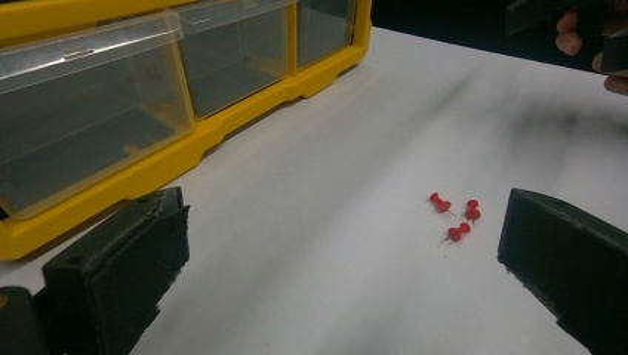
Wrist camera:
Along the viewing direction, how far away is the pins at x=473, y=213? Maybe 8.4 in.
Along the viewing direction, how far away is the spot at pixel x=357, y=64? Maybe 15.9 in.
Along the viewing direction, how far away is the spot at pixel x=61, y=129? Maybe 6.6 in.
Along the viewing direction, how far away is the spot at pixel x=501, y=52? Maybe 19.0 in.
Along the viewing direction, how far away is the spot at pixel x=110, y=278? Maybe 2.4 in.
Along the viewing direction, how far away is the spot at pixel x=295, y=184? Maybe 9.3 in.
